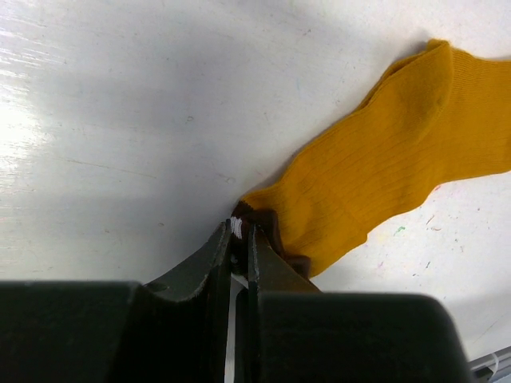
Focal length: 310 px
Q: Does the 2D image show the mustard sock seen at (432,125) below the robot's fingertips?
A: no
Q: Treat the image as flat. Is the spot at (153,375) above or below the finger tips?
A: below
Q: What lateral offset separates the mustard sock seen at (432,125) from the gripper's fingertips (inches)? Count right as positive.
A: 4.1
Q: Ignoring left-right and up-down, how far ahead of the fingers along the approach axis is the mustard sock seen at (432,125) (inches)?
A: 2.3
